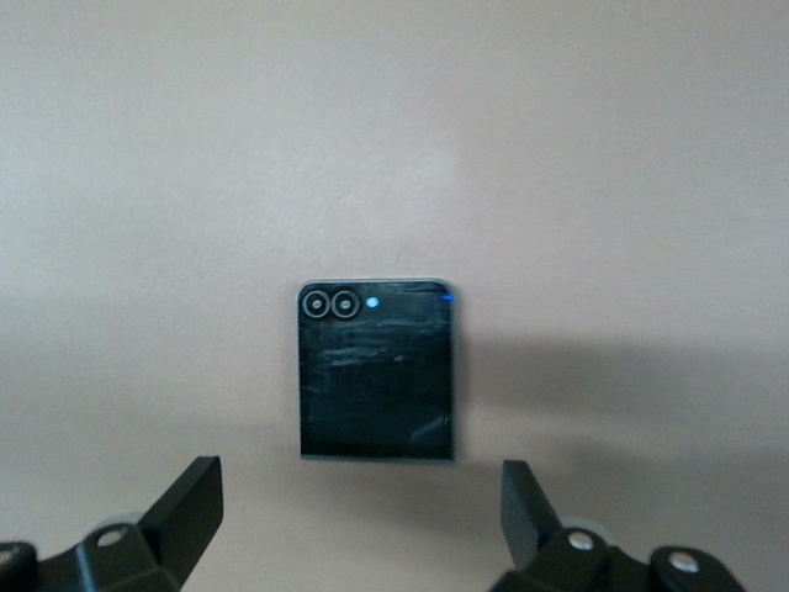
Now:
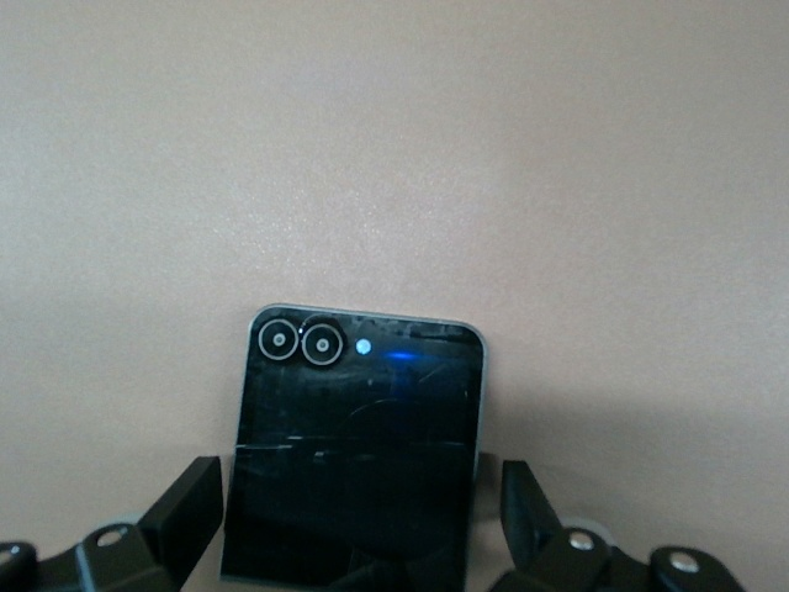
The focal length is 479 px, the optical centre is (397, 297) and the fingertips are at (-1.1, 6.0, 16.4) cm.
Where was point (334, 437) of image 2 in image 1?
[362, 365]
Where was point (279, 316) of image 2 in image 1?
[314, 288]
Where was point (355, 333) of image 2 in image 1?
[366, 294]
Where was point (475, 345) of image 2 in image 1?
[445, 294]
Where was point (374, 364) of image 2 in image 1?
[380, 313]
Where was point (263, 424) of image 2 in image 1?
[314, 360]
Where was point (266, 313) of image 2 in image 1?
[306, 288]
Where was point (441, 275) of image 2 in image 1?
[423, 246]
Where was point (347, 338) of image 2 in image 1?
[361, 298]
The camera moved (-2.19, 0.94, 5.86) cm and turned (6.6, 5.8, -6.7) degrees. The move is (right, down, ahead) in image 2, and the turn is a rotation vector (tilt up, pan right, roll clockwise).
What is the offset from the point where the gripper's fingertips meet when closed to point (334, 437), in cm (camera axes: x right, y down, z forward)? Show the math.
Same point in image 1: (362, 365)
Lens distortion: small
Corrected for the turn = (362, 365) rotated by (-6.6, -5.8, 6.7) degrees = (300, 416)
Shift in x = 300 - 334 = -34 px
Pixels from centre = 300 - 397 = -97 px
Depth = (focal length * move right - pixels from centre * move ahead) / shift = (479 * (-2.19) - (-97) * 5.86) / (-34) = (-1049.01 - (-568.42)) / (-34) = -480.59 / (-34) = 14.1 cm
Right of the camera = (x - centre x) * depth / focal length = (334 - 397) * 14.1 / 479 = -1.9 cm
Down from the camera = (y - centre y) * depth / focal length = (437 - 297) * 14.1 / 479 = 4.1 cm
Offset = (right, down, depth) - fingertips = (-1.9, 4.1, 14.1) - (-1.1, 6.0, 16.4) = (-0.8, -1.9, -2.3) cm
Between the fingers? no
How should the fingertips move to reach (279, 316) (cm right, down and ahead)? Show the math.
Same point in image 1: (314, 288)
Lens distortion: small
Corrected for the turn = (314, 288) rotated by (-6.6, -5.8, 6.7) degrees = (261, 331)
Shift in x = 261 - 279 = -18 px
Pixels from centre = 261 - 397 = -136 px
Depth = (focal length * move right - pixels from centre * move ahead) / shift = (479 * (-2.19) - (-136) * 5.86) / (-18) = (-1049.01 - (-796.96)) / (-18) = -252.05 / (-18) = 14.0 cm
Right of the camera = (x - centre x) * depth / focal length = (279 - 397) * 14.0 / 479 = -3.4 cm
Down from the camera = (y - centre y) * depth / focal length = (316 - 297) * 14.0 / 479 = 0.6 cm
Offset = (right, down, depth) - fingertips = (-3.4, 0.6, 14.0) - (-1.1, 6.0, 16.4) = (-2.3, -5.4, -2.4) cm
Between the fingers? no
